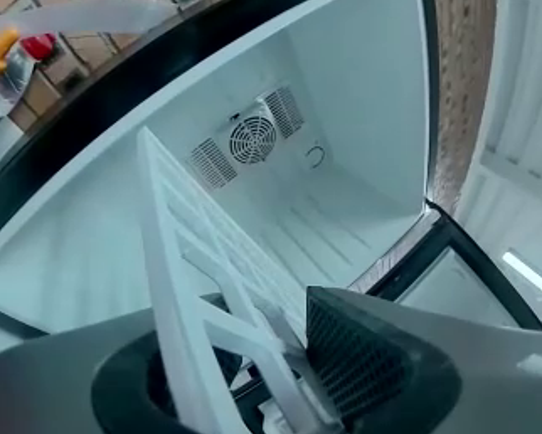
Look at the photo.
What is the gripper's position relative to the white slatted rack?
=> The gripper's two dark jaws are on either side of part of the white rack.
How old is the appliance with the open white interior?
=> The photo doesn't show how old the appliance is, so I can't tell.
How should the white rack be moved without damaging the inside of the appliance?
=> Hold it firmly by its frame and move it slowly, keeping its edges from scraping the inner walls.
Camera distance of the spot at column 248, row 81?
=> Maybe 33 centimeters.
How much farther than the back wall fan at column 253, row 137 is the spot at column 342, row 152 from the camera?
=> The spot at column 342, row 152 sits 7 centimeters further back.
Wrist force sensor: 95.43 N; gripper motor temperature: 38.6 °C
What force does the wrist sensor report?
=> The wrist force sensor reports 95.43 N.
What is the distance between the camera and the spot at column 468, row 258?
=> 35 centimeters, roughly.
